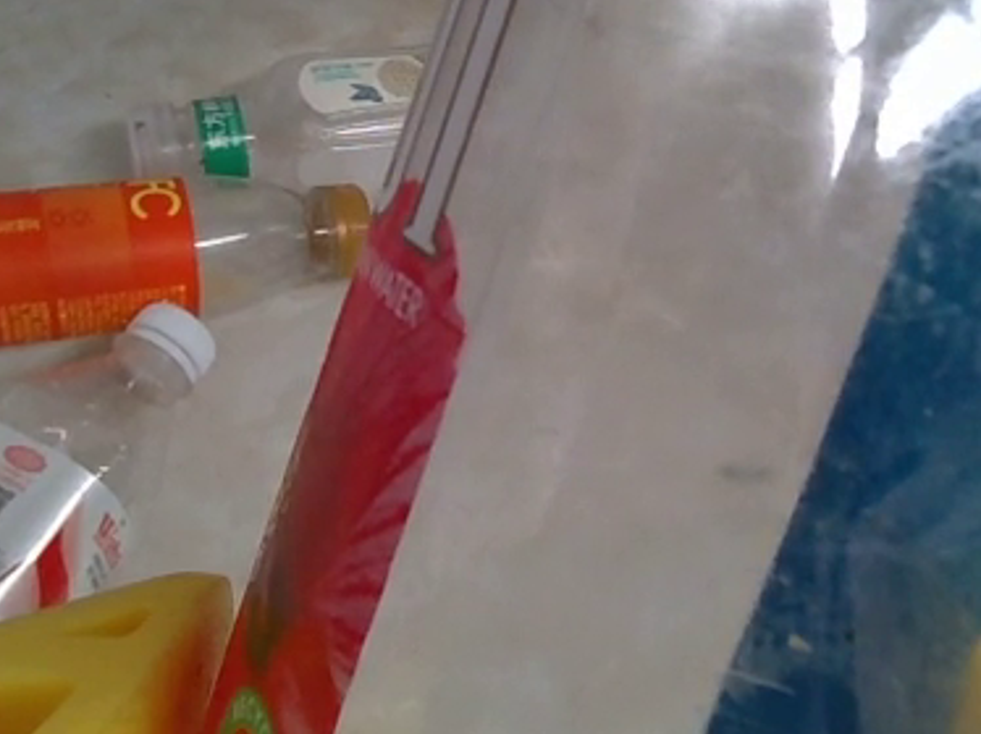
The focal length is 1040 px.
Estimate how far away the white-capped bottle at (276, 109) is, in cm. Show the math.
Real size ≈ 5.2 cm
Opposite edges: (274, 65), (280, 183)
Size in pixels = √((280 − 274)² + (183 − 65)²) = 118 px
Distance from the camera = focal length × real size ÷ size in pixels = 1040 × 5.2 ÷ 118 = 45.8 cm
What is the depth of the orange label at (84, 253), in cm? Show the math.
Real size ≈ 5.4 cm
Opposite edges: (78, 187), (93, 333)
Size in pixels = √((93 − 78)² + (333 − 187)²) = 147 px
Distance from the camera = focal length × real size ÷ size in pixels = 1040 × 5.4 ÷ 147 = 38.2 cm
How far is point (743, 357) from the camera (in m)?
0.067
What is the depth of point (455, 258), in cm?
6.6
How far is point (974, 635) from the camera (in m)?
0.063
